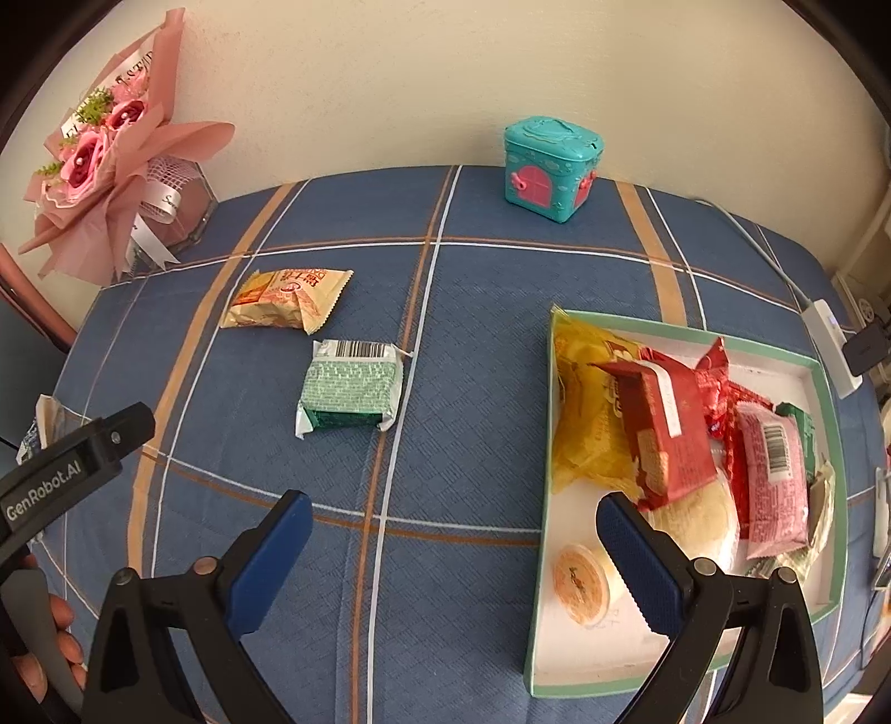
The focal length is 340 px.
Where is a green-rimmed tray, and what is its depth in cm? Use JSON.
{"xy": [571, 659], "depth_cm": 14.5}
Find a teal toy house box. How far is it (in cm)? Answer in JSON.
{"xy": [552, 154], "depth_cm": 22.4}
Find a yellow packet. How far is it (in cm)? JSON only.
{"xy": [285, 297], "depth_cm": 22.3}
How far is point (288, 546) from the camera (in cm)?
8.4
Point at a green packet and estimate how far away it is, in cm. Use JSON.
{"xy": [354, 380], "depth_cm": 20.4}
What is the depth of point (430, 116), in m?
0.290
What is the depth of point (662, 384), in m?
0.135
